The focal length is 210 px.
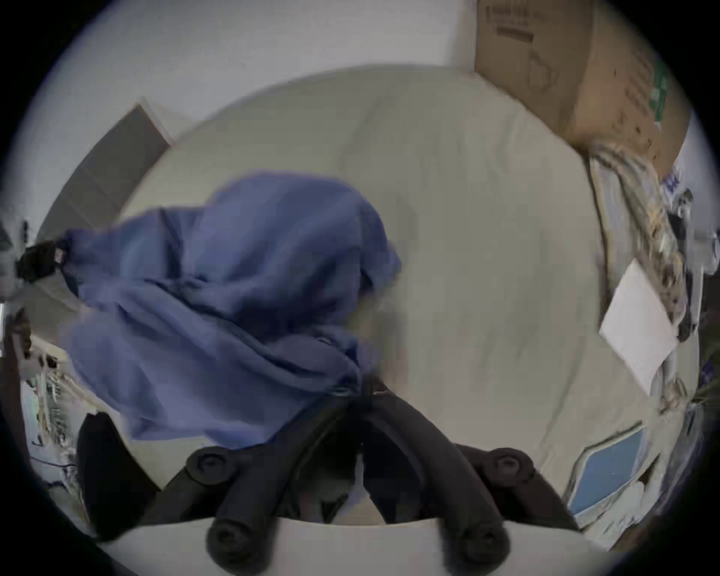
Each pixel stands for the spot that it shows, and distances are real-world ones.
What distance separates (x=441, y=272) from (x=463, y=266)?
20mm

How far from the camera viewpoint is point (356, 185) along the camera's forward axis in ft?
0.670

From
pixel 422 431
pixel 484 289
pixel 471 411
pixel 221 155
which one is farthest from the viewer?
pixel 221 155

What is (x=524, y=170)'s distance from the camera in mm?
195

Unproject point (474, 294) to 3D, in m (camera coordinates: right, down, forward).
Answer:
(0.086, 0.005, 0.146)

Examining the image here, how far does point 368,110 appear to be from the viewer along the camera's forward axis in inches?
11.36

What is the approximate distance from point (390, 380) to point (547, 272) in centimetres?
16.7

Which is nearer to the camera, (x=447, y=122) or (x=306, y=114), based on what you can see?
(x=447, y=122)

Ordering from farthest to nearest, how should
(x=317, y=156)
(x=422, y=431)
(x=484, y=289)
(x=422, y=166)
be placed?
(x=317, y=156) > (x=422, y=166) > (x=484, y=289) > (x=422, y=431)

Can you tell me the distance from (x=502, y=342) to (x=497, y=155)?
0.244m

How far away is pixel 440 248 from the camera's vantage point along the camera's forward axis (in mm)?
164

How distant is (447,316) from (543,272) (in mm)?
106

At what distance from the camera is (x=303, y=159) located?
0.239m

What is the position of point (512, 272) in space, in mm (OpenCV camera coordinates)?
(126, -14, 148)

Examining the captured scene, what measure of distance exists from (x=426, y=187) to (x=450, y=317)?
133 mm

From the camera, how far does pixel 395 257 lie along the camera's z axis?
165mm

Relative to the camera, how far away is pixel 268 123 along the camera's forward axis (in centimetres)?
32.9

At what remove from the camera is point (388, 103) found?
296 millimetres

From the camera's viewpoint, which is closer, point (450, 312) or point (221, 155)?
point (450, 312)

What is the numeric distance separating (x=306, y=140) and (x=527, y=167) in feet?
1.041

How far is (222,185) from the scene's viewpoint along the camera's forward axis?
25.2 centimetres

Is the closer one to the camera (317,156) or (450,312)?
(450,312)

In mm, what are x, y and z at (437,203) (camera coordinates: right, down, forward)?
(73, -80, 183)
